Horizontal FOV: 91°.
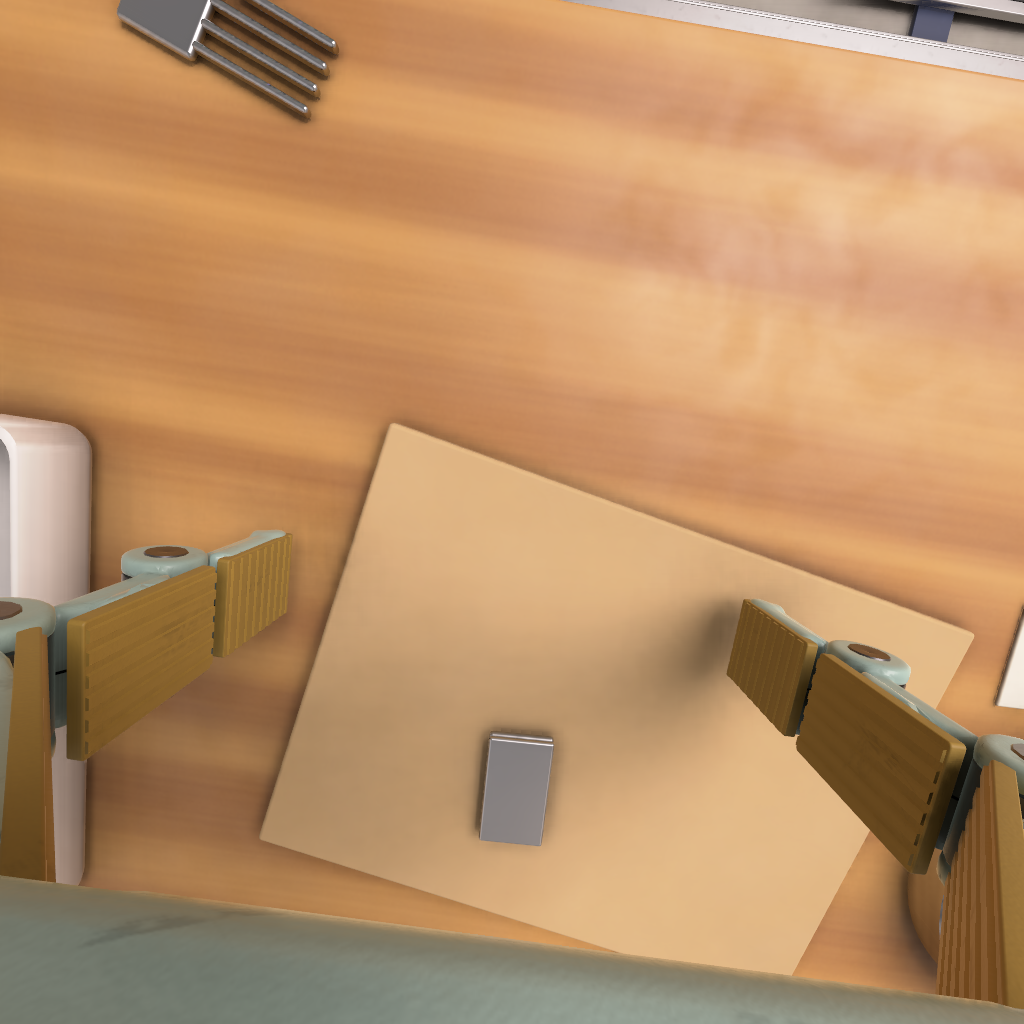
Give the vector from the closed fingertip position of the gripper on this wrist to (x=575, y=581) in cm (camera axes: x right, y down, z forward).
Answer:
(2.6, -0.8, 1.0)

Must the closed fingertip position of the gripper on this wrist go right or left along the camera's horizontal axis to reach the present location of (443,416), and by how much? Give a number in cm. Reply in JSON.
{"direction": "left", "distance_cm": 2.9}

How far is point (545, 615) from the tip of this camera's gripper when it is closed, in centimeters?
1.9

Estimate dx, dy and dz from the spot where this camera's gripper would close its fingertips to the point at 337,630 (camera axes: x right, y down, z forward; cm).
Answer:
(-7.4, 1.4, 1.4)

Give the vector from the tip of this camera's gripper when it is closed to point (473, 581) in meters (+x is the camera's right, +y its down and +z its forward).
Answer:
(-0.017, -0.008, 0.010)

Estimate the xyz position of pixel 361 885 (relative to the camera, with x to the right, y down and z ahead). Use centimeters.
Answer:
(-7.2, 17.9, 24.0)

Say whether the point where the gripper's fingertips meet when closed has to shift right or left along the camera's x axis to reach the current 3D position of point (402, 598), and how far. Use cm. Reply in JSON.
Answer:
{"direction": "left", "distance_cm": 4.6}

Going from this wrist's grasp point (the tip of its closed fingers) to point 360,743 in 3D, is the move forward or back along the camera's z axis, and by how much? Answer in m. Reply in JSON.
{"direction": "forward", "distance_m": 0.022}

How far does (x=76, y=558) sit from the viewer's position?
0.204m

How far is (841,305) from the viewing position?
19.6 centimetres

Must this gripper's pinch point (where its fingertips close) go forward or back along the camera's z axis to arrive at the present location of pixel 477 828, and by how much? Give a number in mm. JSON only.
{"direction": "forward", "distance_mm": 29}

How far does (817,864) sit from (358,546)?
251mm

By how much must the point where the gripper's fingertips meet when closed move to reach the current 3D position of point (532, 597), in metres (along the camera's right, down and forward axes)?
(0.008, -0.001, 0.011)

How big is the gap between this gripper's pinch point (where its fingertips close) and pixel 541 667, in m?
0.036

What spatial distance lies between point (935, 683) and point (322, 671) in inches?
10.32

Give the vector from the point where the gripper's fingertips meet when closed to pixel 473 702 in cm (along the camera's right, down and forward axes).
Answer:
(-1.7, 4.6, 1.9)

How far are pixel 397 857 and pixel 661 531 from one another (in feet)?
0.622

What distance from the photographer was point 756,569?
20.5cm

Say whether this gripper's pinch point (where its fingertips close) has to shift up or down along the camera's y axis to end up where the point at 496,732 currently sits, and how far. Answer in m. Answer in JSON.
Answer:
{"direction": "down", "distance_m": 0.059}

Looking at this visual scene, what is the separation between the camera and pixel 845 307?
19.7cm
